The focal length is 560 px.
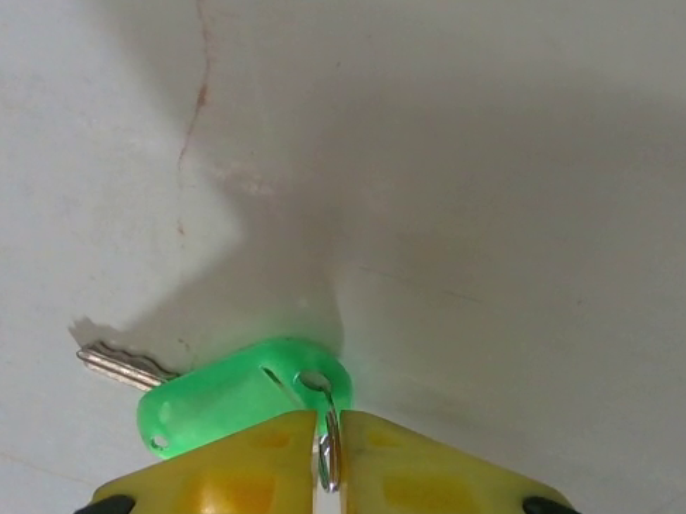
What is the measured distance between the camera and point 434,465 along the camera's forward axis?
0.074 metres

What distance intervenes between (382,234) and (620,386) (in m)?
0.045

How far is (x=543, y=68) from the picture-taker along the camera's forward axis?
6.7 cm

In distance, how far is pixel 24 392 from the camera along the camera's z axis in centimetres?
12.1

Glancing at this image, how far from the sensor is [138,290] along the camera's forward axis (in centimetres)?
9.8

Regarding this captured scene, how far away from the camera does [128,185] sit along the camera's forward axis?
87 millimetres

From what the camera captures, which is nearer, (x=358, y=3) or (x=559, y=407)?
(x=358, y=3)

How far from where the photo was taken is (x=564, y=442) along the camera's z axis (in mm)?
96

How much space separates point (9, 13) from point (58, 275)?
4.6cm

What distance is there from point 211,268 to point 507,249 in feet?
0.155

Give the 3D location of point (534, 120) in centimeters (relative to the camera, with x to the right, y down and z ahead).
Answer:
(2.4, -1.7, 7.1)

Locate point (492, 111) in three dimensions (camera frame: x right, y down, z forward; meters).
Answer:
(0.019, -0.019, 0.071)

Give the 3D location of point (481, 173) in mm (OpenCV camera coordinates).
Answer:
(19, -11, 75)

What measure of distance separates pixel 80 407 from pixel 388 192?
0.281 ft

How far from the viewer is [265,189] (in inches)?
3.27

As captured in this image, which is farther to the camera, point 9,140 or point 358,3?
point 9,140

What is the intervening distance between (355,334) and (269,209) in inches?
1.02

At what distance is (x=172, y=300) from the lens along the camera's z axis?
98mm

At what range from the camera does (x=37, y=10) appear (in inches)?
2.97

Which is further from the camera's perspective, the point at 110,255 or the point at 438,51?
the point at 110,255

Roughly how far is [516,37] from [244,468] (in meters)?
0.064
